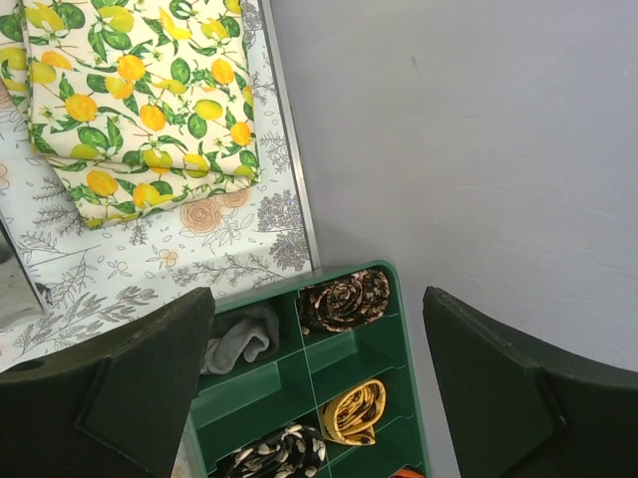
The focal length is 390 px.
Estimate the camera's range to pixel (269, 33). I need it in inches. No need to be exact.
17in
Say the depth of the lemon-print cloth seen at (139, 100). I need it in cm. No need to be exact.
33cm
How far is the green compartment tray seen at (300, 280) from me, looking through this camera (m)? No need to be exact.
0.37m
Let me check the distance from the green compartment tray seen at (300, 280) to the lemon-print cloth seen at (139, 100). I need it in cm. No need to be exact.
21cm
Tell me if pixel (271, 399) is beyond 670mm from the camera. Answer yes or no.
no
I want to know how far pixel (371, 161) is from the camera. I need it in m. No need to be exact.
0.40m
